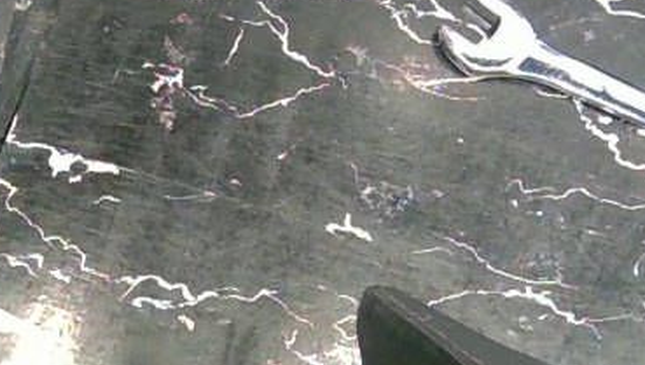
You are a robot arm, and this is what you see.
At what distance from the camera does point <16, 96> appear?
I'd say 28.3 cm.
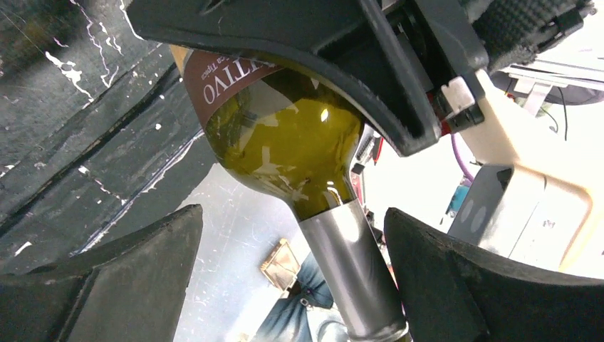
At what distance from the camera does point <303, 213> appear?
I'd say 12.9 cm.
